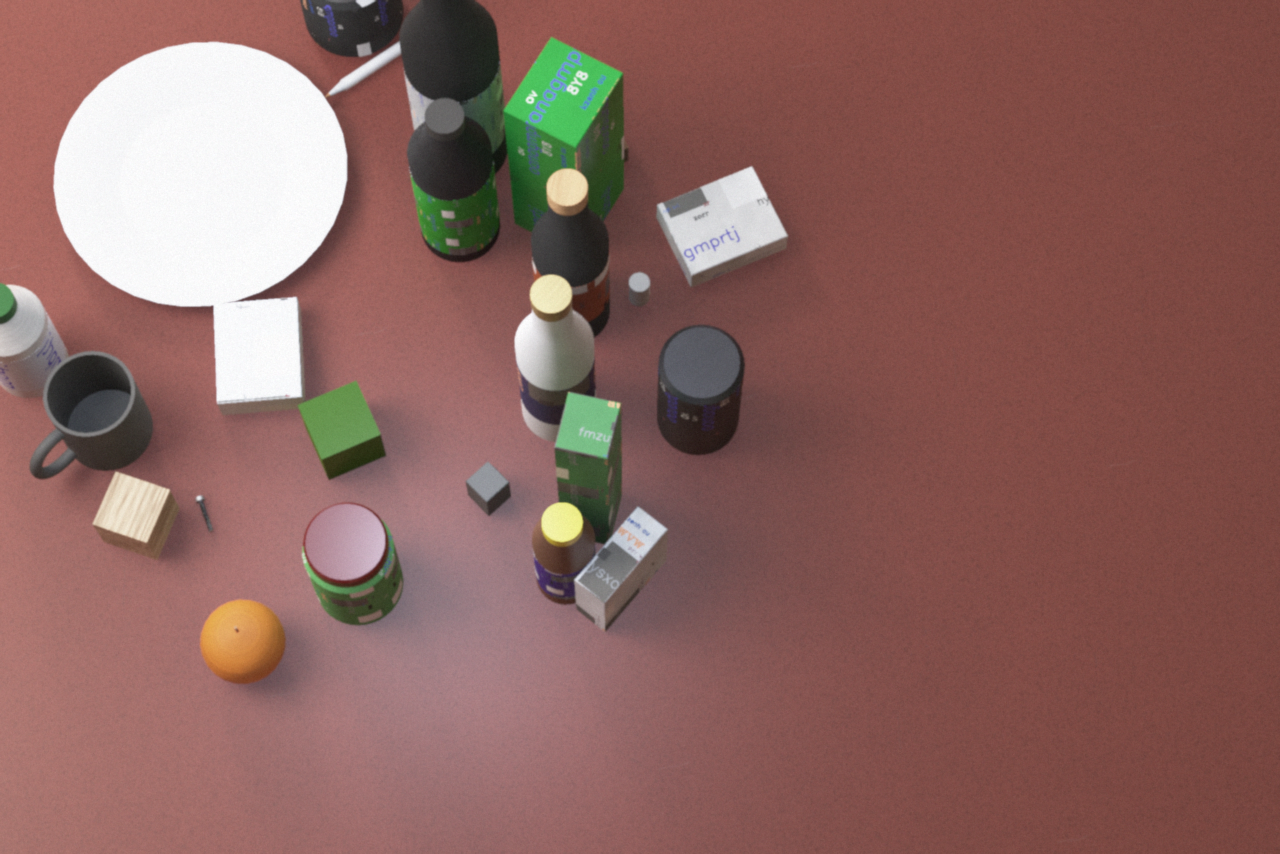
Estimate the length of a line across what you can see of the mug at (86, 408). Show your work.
Physical size ≈ 9.3 cm
Edge pixels: (79, 353), (94, 468)
Size in pixels = √((94 - 79)² + (468 - 353)²) = 116 px
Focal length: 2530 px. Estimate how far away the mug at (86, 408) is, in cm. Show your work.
Depth = focal length · physical size / size in pixels = 2530 · 9.3 / 116 = 202.8 cm
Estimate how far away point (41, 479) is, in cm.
198.9
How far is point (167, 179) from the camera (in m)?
2.11
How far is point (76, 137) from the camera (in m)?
2.11
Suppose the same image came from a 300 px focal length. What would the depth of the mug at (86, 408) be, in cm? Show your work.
Depth = focal length · physical size / size in pixels = 300 · 9.3 / 116 = 24.1 cm
